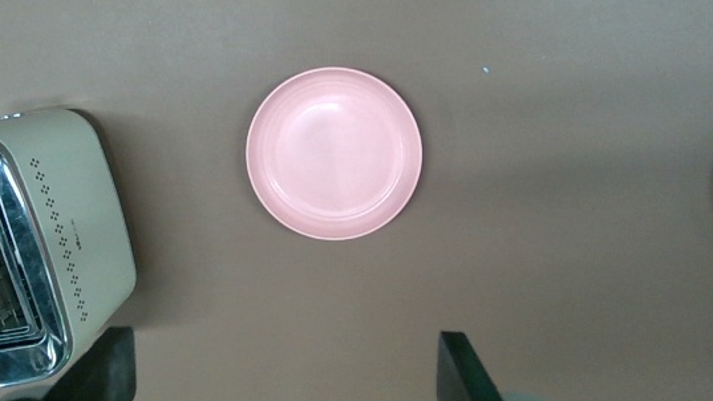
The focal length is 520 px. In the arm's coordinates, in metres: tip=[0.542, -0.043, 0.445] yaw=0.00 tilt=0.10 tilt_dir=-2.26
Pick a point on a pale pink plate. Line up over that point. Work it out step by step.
Pale pink plate: pixel (333, 152)
Going straight down, the gripper lands at: (335, 155)
Offset right in the picture ~ -0.002 m
Offset up in the picture ~ 0.004 m
Picture right, in the arm's axes = (cos(yaw), sin(yaw)) = (cos(0.00), sin(0.00)) = (1.000, 0.000)
Picture up, in the arm's axes = (-sin(yaw), cos(yaw)) = (0.000, 1.000)
Move = offset right * picture right + offset up * picture up = -0.002 * (1.000, 0.000) + 0.004 * (0.000, 1.000) = (-0.002, 0.004) m
New position = tip + move = (0.542, -0.043) + (-0.002, 0.004) = (0.540, -0.039) m
Distance to move = sqrt((-0.002)**2 + 0.004**2) = 0.004 m
Already lined up (within 0.02 m)? 0.004 < 0.02, so yes
